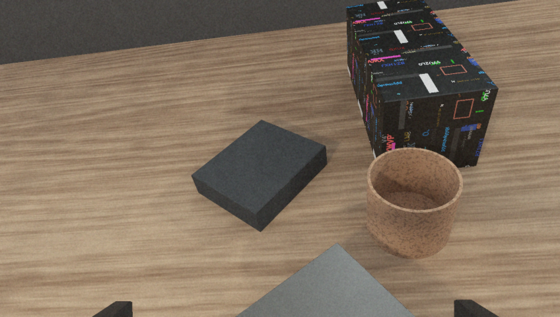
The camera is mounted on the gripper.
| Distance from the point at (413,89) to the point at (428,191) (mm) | 82 |
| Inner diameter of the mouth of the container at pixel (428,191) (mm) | 59 |
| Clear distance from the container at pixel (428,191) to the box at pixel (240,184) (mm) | 61 |
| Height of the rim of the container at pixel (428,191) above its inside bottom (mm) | 47 |
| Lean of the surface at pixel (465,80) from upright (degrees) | 90 |
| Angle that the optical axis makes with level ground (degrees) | 42 |
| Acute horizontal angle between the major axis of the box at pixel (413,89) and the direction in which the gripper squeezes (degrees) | 89 |
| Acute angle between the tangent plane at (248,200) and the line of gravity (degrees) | 90 |
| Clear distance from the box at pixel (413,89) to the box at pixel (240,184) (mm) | 45 |
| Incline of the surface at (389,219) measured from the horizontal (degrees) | 90 |
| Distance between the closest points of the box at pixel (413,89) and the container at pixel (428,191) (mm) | 23 |
